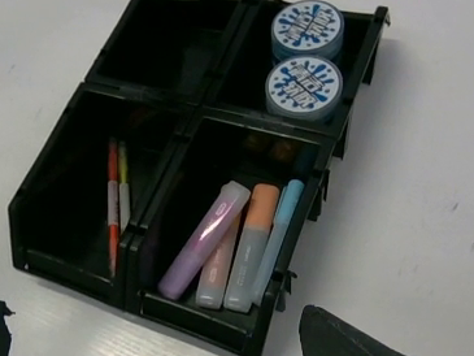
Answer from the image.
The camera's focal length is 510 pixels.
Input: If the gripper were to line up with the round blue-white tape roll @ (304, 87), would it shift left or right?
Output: Right.
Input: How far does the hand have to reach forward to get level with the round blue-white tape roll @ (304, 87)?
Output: Approximately 30.1 cm.
